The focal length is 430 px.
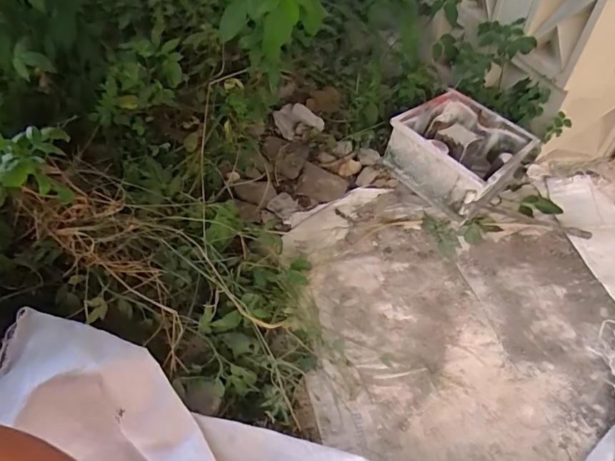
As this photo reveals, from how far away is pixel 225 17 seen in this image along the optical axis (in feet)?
1.896

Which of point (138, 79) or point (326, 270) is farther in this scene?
point (326, 270)

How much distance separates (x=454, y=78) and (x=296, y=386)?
0.870 metres

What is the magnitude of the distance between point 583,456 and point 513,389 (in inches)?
4.39

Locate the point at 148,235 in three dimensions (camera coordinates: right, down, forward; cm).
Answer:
(-23.1, 0.7, 62.6)

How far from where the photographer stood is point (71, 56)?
0.692m

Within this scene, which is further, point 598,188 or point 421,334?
point 598,188

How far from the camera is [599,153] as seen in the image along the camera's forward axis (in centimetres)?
102.9

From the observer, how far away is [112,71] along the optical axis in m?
0.691

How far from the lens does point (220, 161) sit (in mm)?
792

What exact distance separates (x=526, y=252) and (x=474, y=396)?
33.4 cm

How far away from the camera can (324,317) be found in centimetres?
69.6

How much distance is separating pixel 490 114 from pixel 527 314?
1.431 ft

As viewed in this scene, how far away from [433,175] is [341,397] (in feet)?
1.602

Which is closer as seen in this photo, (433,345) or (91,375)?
(91,375)

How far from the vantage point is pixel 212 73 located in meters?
0.787

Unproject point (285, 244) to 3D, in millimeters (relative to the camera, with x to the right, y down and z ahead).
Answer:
(-40, 25, 774)

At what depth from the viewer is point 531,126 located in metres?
0.982

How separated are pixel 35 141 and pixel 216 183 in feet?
1.050

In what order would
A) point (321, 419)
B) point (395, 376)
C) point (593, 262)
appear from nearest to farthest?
point (321, 419) → point (395, 376) → point (593, 262)

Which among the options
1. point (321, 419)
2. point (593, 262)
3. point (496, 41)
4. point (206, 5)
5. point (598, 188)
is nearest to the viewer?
point (321, 419)

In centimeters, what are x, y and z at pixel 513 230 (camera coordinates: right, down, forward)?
(41.7, -0.1, 87.2)

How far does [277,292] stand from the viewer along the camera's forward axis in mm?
684
